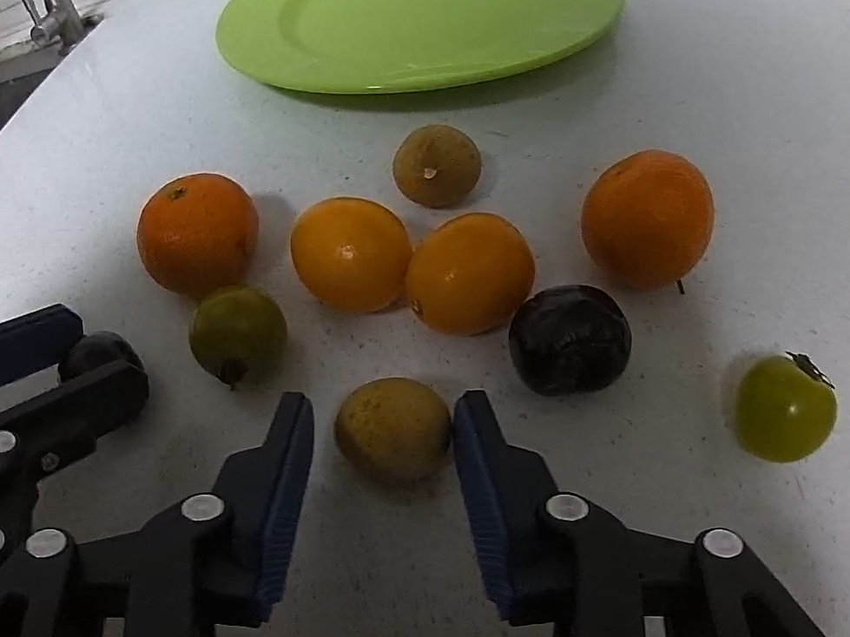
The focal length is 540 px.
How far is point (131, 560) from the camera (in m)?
0.065
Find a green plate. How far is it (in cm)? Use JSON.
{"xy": [430, 4], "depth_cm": 27.1}
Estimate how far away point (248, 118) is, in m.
0.237
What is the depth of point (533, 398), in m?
0.136
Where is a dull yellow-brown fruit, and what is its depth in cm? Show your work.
Position in the image: (435, 161)
Edges: (414, 201), (460, 131)
Span in pixels = √((460 - 414)² + (201 - 131)²) = 84 px
Physical span ≈ 2.7 cm
Distance from the camera = focal length × physical span / span in pixels = 540 × 2.7 / 84 = 17.4 cm
